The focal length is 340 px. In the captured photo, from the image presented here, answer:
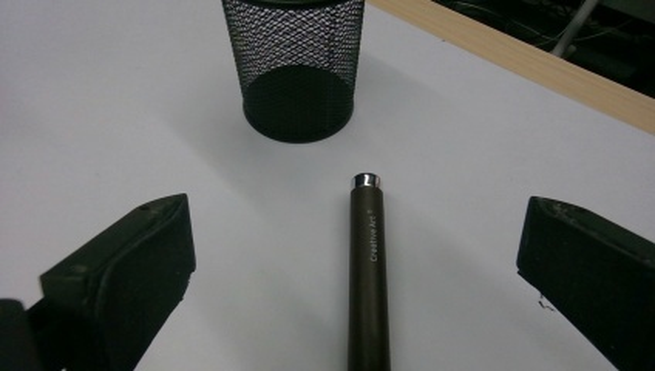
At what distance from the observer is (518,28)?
4.961 feet

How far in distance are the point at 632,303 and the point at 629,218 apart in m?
0.194

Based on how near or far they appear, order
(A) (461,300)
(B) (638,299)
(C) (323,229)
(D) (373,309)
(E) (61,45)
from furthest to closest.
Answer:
(E) (61,45)
(C) (323,229)
(A) (461,300)
(D) (373,309)
(B) (638,299)

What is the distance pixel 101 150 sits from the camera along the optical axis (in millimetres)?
226

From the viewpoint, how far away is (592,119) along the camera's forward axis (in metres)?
0.254

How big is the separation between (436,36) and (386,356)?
288mm

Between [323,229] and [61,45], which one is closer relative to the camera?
[323,229]

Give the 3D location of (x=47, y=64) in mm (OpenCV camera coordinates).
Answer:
(-233, -101, 278)

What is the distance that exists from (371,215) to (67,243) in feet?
0.555

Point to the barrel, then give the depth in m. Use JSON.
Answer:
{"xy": [368, 271], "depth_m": 0.163}

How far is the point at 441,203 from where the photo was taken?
0.686 feet

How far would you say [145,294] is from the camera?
0.213ft

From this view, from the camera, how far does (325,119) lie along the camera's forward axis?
0.225m

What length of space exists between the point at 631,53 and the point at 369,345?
6.327 feet

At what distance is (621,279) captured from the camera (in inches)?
2.52

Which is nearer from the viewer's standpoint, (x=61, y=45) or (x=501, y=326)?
(x=501, y=326)

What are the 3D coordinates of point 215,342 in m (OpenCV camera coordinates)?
(-0.053, 0.075, 0.159)

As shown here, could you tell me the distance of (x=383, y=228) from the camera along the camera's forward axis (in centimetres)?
17.9
